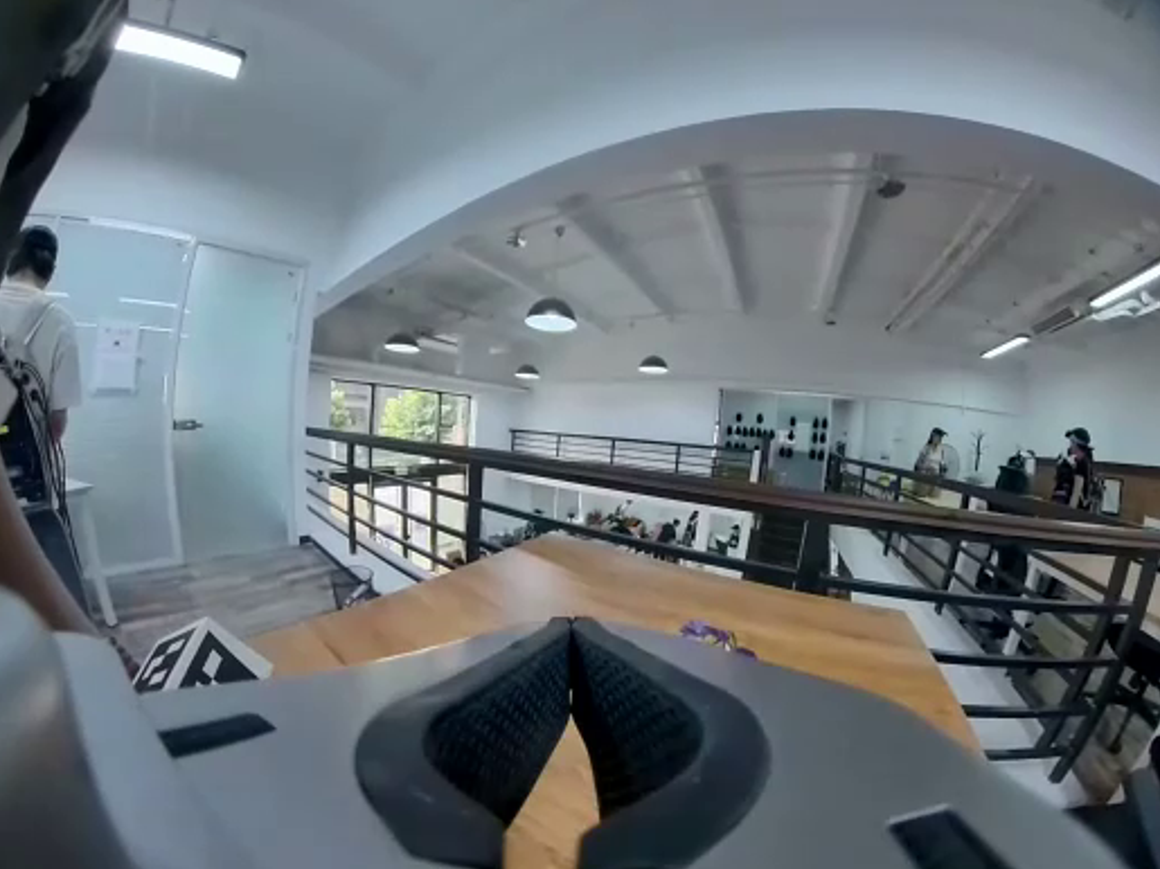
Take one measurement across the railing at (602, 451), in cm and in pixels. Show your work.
Actual size ≈ 457.1 cm
Endpoints: (511, 444), (751, 463)
Size in pixels = sqrt((751 - 511)^2 + (463 - 444)^2) = 241 px
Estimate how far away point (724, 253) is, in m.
3.65
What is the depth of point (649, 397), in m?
6.05
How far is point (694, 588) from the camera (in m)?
0.76
